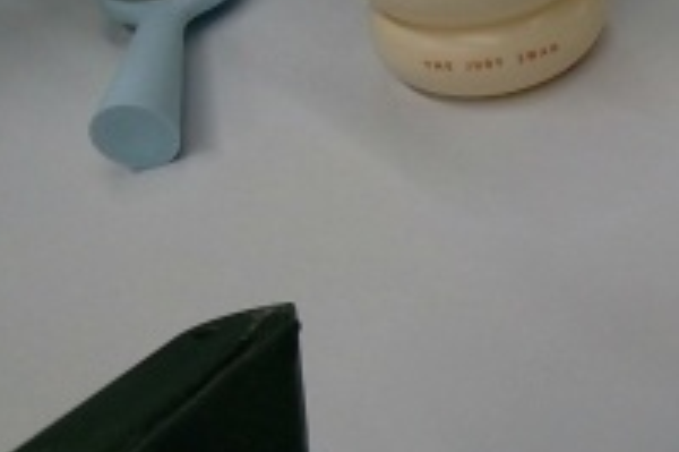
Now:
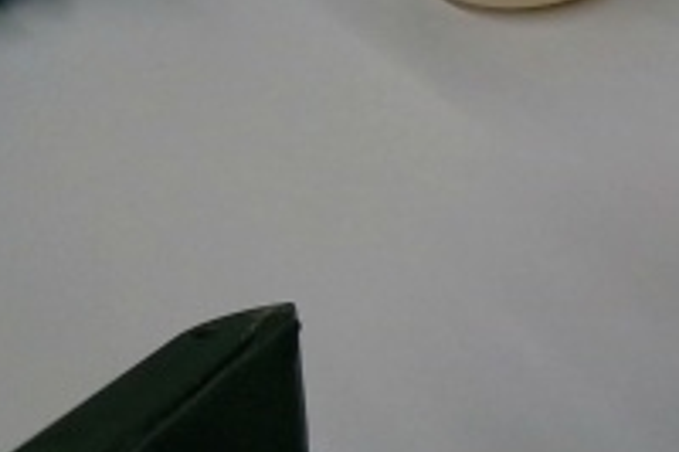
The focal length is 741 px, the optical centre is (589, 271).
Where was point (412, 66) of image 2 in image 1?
[385, 153]
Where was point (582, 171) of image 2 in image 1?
[543, 244]
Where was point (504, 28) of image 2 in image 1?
[469, 115]
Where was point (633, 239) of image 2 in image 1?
[591, 306]
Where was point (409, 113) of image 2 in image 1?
[382, 197]
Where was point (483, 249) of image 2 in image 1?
[453, 321]
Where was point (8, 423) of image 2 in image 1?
out of view
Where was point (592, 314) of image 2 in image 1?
[554, 377]
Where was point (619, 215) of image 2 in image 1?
[578, 284]
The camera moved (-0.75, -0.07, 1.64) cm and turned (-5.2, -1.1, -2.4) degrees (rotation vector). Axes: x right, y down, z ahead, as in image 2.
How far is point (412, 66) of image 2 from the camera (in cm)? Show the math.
Match in image 1: (385, 153)
Lens distortion: small
Corrected for the turn = (385, 153) rotated by (5.2, 1.1, 2.4) degrees = (403, 75)
Disparity in x = 403 − 412 = -9 px, too small to triangulate
Depth by eye ≈ 27.0 cm
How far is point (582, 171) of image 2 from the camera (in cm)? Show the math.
Match in image 1: (543, 244)
Lens distortion: small
Corrected for the turn = (543, 244) rotated by (5.2, 1.1, 2.4) degrees = (560, 175)
Disparity in x = 560 − 582 = -22 px
Pixels from centre = 560 − 589 = -29 px
Depth = (focal length × move right − pixels from centre × move ahead) / disparity = (741 × (-0.75) − (-29) × 1.64) / (-22) = (-555.75 − (-47.56)) / (-22) = -508.19 / (-22) = 23.1 cm
